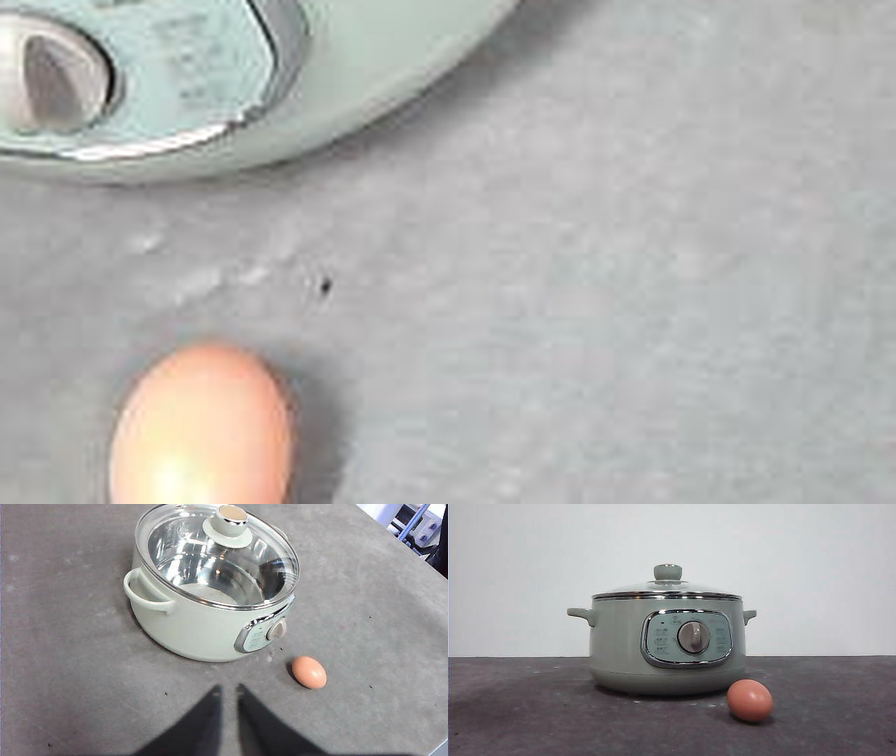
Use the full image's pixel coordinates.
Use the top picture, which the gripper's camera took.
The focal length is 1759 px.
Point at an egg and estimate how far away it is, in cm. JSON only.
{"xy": [197, 459], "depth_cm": 41.3}
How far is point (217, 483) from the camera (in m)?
0.41
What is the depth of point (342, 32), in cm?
43.5
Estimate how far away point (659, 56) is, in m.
0.49
